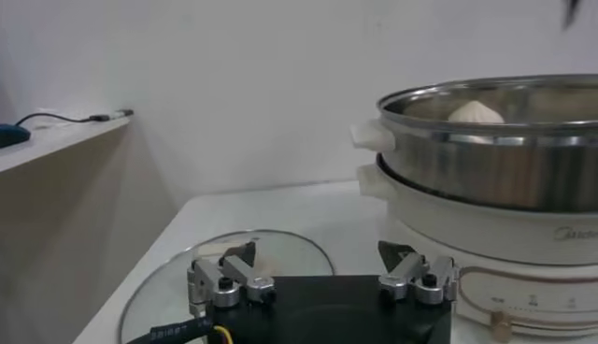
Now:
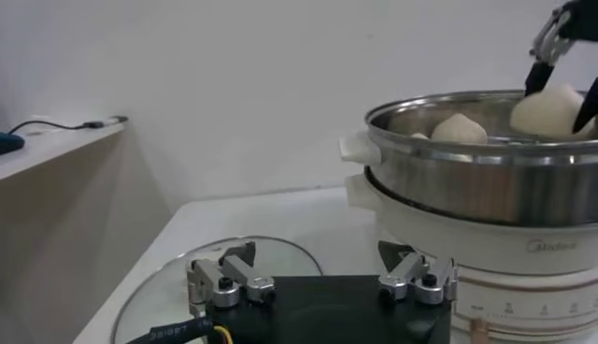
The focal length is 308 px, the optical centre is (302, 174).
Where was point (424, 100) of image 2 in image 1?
[439, 88]
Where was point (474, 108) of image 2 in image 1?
[490, 96]
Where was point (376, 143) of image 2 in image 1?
[389, 129]
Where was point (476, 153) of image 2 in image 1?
[497, 134]
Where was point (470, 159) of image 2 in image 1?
[490, 141]
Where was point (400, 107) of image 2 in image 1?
[414, 95]
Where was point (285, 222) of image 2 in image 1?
[293, 216]
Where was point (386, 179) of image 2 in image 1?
[400, 167]
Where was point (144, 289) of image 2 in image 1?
[151, 282]
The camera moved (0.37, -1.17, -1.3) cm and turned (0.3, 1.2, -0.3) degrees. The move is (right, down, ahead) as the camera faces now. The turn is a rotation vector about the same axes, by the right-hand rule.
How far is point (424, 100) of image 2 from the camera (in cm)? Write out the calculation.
Same point in image 1: (439, 88)
Lens distortion: small
With the camera's turn undone = (439, 88) rotated by (-0.3, -1.2, 0.3) degrees = (432, 91)
Shift in y = 91 − 100 = -9 px, too small to triangulate
Estimated depth ≈ 47.8 cm
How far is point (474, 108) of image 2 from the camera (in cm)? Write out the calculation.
Same point in image 1: (490, 96)
Lens distortion: small
With the camera's turn undone = (490, 96) rotated by (-0.3, -1.2, 0.3) degrees = (481, 100)
Shift in y = 100 − 108 = -8 px, too small to triangulate
Estimated depth ≈ 46.9 cm
